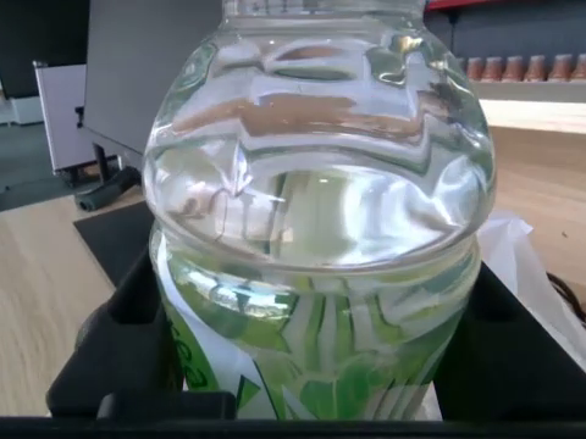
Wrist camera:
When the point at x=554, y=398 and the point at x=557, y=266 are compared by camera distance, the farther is the point at x=557, y=266.
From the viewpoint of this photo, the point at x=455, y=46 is 210.0 cm away.
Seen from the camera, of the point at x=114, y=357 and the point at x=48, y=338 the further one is the point at x=48, y=338.
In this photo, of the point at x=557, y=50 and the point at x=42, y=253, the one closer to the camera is the point at x=42, y=253.
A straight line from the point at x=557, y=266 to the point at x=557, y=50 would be 190.5 cm long.
